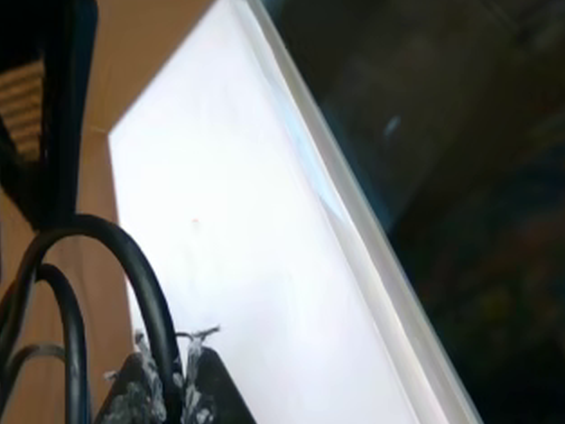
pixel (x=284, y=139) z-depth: 73 cm
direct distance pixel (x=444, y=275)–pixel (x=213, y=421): 190 cm
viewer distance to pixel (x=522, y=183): 163 cm
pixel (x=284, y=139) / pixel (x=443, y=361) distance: 32 cm
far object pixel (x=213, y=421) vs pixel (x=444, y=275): Pixel (x=444, y=275)
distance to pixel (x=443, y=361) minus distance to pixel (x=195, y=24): -42 cm
